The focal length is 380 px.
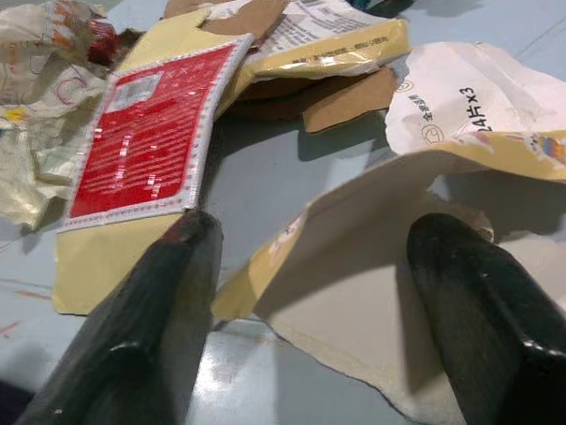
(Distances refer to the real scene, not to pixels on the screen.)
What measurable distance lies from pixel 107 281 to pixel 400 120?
11.6cm

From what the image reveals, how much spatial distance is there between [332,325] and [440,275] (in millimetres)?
33

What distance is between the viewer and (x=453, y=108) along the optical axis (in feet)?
0.411

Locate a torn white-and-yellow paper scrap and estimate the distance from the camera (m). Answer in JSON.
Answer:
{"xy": [471, 110], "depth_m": 0.123}

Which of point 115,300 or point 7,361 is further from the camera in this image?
point 7,361

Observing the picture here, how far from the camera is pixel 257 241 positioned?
13.8 centimetres

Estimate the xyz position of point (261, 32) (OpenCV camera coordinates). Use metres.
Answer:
(-0.010, -0.080, 0.168)

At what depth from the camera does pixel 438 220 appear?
3.87 inches

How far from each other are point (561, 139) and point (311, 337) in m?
0.086

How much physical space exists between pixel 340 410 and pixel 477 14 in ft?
0.641

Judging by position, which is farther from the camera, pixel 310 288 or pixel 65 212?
pixel 65 212

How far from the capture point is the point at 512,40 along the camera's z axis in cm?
16.6

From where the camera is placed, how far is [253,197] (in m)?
0.154

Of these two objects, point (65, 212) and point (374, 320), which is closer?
point (374, 320)

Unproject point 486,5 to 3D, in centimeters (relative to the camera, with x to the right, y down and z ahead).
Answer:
(10.4, -10.6, 19.3)

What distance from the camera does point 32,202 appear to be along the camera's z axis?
0.192m

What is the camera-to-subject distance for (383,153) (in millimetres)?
144

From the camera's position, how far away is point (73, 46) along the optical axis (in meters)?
0.208
